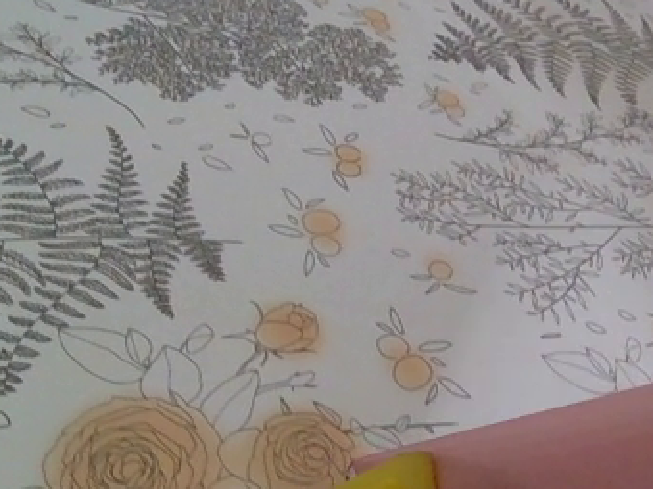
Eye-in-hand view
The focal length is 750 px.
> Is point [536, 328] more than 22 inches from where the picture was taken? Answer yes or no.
No
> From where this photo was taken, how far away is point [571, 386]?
Approx. 23.1 centimetres
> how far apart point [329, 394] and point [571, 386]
Approx. 7.8 centimetres
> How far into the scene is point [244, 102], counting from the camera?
Approx. 28.4 centimetres
